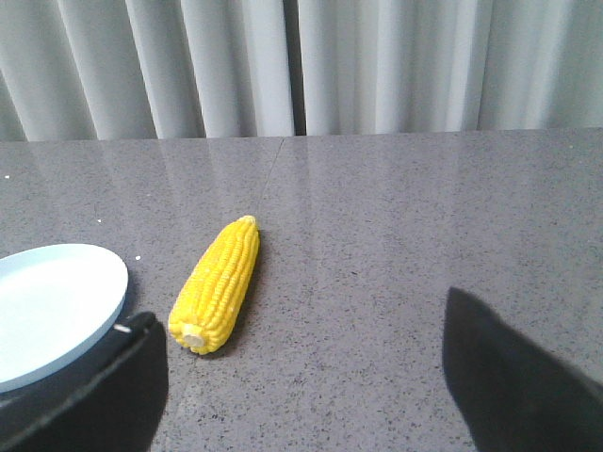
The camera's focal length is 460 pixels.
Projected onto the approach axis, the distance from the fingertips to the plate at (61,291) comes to 30.0 cm.
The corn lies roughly 25.8 cm from the fingertips.
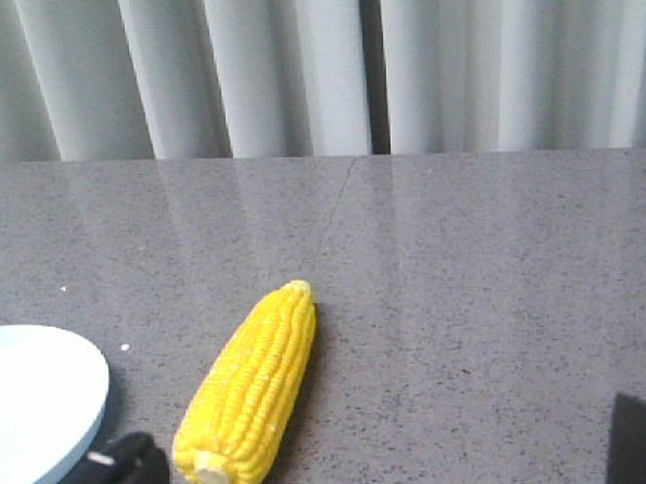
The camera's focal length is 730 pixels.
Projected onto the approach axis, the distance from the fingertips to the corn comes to 21.0 cm.
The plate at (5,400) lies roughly 41.2 cm from the fingertips.
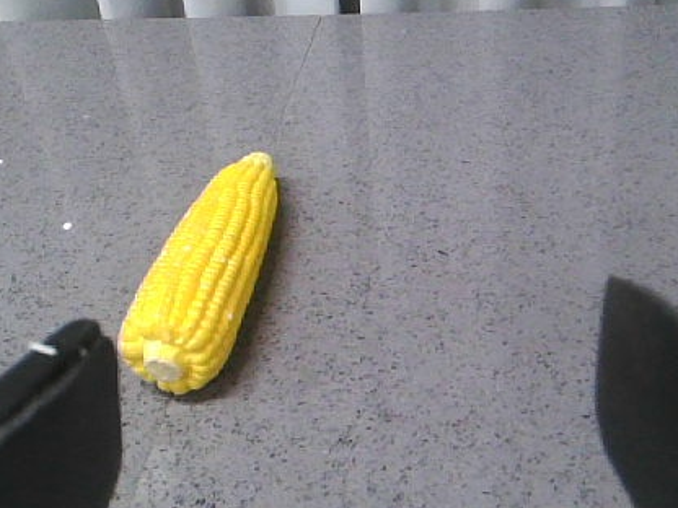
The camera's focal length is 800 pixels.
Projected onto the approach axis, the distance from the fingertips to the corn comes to 20.7 cm.
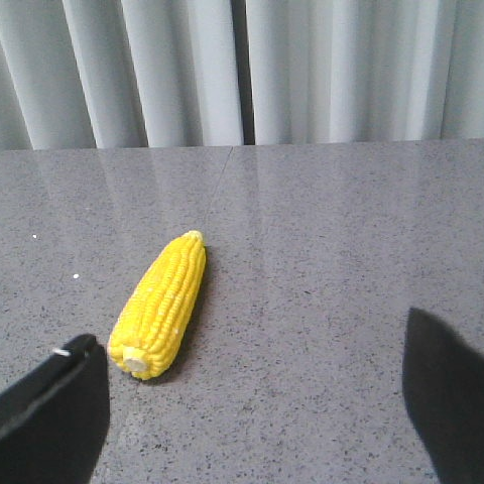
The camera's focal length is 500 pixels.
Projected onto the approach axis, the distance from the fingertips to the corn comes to 20.9 cm.
